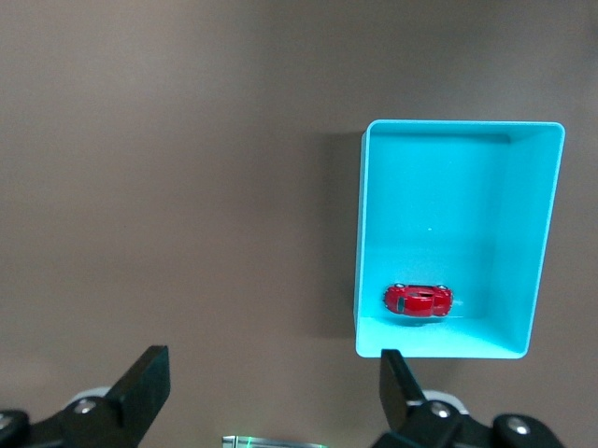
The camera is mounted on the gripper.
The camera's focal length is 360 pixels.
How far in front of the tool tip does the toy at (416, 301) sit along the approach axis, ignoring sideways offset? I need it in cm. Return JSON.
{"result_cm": 36.3}
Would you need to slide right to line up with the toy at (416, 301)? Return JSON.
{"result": true}
